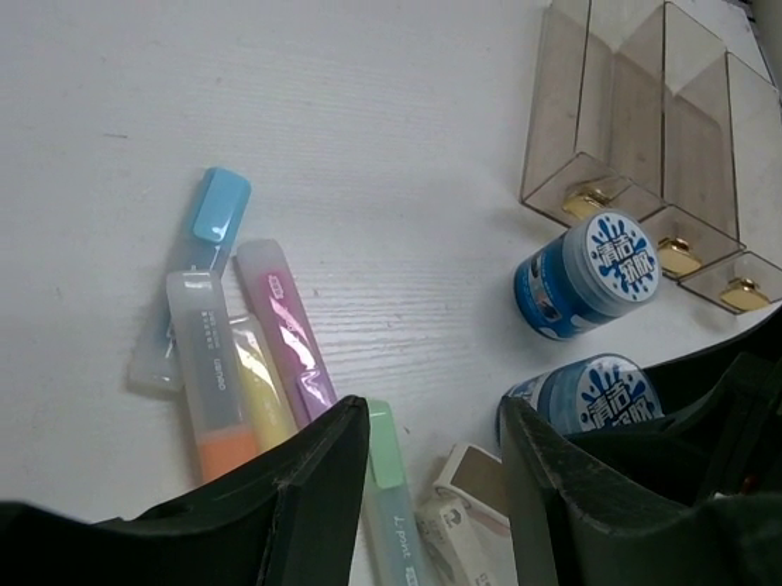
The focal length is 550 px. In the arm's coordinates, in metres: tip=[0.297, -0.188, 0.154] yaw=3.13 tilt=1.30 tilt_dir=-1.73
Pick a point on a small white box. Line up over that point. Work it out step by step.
Small white box: at (443, 520)
Going straight down, the gripper lands at: (302, 475)
Error right in the picture: about 0.064 m
Error up in the picture: about -0.020 m
Picture right, in the arm's axes = (cos(yaw), sin(yaw)) = (cos(3.13), sin(3.13)) = (-1.000, 0.012)
Picture up, in the arm's axes = (-sin(yaw), cos(yaw)) = (-0.012, -1.000)
Move = error right * picture right + error up * picture up = 0.064 * (-1.000, 0.012) + (-0.020) * (-0.012, -1.000) = (-0.064, 0.021) m
New position = tip + move = (0.297, -0.188) + (-0.064, 0.021) = (0.233, -0.167) m
Distance to move = sqrt((-0.064)^2 + 0.021^2) = 0.067 m
Lined up before the move (within 0.02 m)? 0.067 >= 0.02, so no
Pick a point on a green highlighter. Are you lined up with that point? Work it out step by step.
Green highlighter: at (405, 585)
Going straight down, the gripper lands at: (302, 475)
Error right in the picture: about 0.053 m
Error up in the picture: about -0.050 m
Picture right, in the arm's axes = (cos(yaw), sin(yaw)) = (cos(3.13), sin(3.13)) = (-1.000, 0.012)
Picture up, in the arm's axes = (-sin(yaw), cos(yaw)) = (-0.012, -1.000)
Move = error right * picture right + error up * picture up = 0.053 * (-1.000, 0.012) + (-0.050) * (-0.012, -1.000) = (-0.052, 0.051) m
New position = tip + move = (0.297, -0.188) + (-0.052, 0.051) = (0.245, -0.137) m
Distance to move = sqrt((-0.052)^2 + 0.051^2) = 0.073 m
Lined up (within 0.02 m)? 0.073 >= 0.02, so no
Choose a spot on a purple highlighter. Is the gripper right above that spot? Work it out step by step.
Purple highlighter: at (264, 273)
Going straight down, the gripper lands at: (302, 475)
Error right in the picture: about -0.032 m
Error up in the picture: about 0.097 m
Picture right, in the arm's axes = (cos(yaw), sin(yaw)) = (cos(3.13), sin(3.13)) = (-1.000, 0.012)
Picture up, in the arm's axes = (-sin(yaw), cos(yaw)) = (-0.012, -1.000)
Move = error right * picture right + error up * picture up = -0.032 * (-1.000, 0.012) + 0.097 * (-0.012, -1.000) = (0.031, -0.097) m
New position = tip + move = (0.297, -0.188) + (0.031, -0.097) = (0.328, -0.285) m
Distance to move = sqrt(0.031^2 + (-0.097)^2) = 0.102 m
Lined up (within 0.02 m)? 0.102 >= 0.02, so no
